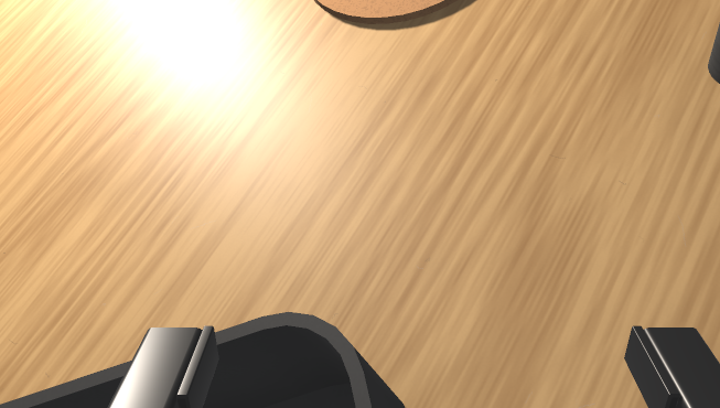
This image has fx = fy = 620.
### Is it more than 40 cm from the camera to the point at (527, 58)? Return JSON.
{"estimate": false}

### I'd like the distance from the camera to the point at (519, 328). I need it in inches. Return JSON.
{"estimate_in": 8.0}

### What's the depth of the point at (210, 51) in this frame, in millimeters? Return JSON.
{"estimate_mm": 320}

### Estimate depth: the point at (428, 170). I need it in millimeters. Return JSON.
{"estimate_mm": 246}

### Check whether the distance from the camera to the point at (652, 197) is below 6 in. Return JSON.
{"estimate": false}

